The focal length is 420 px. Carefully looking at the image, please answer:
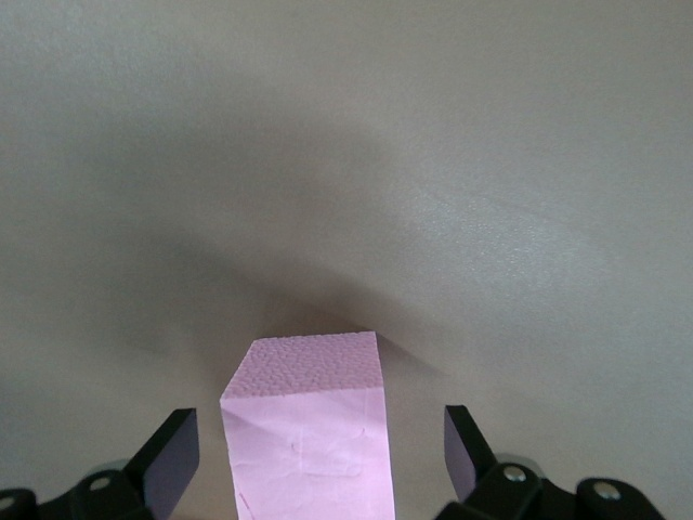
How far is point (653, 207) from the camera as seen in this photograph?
0.647 ft

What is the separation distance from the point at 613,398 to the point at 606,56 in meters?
0.166

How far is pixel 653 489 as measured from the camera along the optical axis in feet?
0.736

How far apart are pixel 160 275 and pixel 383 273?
107 millimetres

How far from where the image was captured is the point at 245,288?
0.202 meters

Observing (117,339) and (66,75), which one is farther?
(117,339)

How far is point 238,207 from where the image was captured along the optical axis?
0.196 m

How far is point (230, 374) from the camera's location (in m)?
0.210

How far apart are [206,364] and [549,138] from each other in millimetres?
197

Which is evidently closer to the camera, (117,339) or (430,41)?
(430,41)

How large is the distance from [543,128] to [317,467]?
0.174 m

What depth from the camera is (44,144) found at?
189mm

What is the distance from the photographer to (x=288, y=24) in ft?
0.596

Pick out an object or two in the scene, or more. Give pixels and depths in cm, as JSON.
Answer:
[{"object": "pink block", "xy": [309, 434], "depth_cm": 15.3}]

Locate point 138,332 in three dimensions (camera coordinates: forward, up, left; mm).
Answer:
(206, -35, 104)

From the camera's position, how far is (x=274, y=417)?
15.2 centimetres

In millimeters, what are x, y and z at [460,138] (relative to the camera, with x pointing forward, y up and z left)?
(191, 56, -51)
